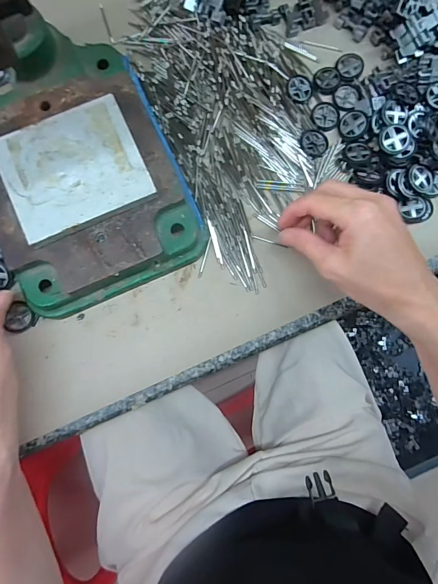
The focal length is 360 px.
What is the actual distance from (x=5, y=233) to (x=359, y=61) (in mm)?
366

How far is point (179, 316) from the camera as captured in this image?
1.048ft

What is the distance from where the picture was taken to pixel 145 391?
12.25 inches

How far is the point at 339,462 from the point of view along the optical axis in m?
0.42

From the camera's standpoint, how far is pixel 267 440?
1.644 feet

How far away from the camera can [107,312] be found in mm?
319

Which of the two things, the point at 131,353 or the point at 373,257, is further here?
the point at 131,353

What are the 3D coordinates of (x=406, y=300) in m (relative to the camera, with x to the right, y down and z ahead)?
(0.126, 0.006, 0.239)

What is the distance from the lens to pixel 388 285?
240 millimetres

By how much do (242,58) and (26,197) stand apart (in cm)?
24.3

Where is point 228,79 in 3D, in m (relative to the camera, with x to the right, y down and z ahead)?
(0.009, -0.206, 0.345)

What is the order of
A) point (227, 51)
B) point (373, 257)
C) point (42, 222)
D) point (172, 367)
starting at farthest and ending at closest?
point (227, 51) → point (172, 367) → point (42, 222) → point (373, 257)

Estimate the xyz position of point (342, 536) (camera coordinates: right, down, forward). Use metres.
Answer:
(0.115, 0.227, 0.331)

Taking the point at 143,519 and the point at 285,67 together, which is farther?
the point at 143,519

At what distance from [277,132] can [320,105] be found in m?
0.05

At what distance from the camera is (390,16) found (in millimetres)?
344

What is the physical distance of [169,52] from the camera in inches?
13.65

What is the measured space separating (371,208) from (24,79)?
0.31 metres

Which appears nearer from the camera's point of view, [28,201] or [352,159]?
[28,201]

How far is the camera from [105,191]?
28.0 cm

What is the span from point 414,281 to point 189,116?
24.8cm

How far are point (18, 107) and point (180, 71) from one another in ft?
0.49

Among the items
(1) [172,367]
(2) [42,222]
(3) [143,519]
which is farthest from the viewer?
(3) [143,519]
